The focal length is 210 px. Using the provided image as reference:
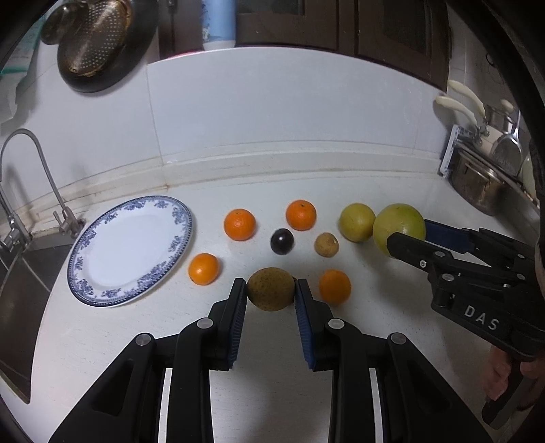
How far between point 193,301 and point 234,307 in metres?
0.13

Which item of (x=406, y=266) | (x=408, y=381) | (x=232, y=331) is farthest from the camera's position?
(x=406, y=266)

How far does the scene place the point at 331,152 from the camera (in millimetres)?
391

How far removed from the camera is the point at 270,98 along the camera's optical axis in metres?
0.32

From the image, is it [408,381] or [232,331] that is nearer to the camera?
[408,381]

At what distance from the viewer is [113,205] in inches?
13.48

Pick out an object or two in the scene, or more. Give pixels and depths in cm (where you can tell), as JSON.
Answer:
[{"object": "small brown fruit", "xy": [326, 244], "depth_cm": 23.1}, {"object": "blue-rimmed white plate", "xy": [102, 283], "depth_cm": 20.1}, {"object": "sink", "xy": [20, 272]}, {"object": "dark plum", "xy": [282, 241], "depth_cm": 23.7}, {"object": "brown speckled fruit", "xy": [270, 289], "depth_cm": 10.7}, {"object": "rack", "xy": [449, 150]}]

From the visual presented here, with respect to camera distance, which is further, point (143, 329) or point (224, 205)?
point (224, 205)

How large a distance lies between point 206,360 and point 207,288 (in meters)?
0.16

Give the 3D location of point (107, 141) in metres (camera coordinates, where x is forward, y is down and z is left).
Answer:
(0.294, -0.179, 0.324)

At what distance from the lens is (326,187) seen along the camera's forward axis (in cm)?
36.8

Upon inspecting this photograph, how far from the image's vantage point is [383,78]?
11.70 inches

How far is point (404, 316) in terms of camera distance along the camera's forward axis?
17.7 centimetres

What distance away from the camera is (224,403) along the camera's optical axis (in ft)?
0.41

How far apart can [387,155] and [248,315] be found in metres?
0.45

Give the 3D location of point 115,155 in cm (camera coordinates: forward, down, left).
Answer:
(31.9, -15.4, 31.2)

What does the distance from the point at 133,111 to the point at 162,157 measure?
114 mm

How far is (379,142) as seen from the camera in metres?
0.40
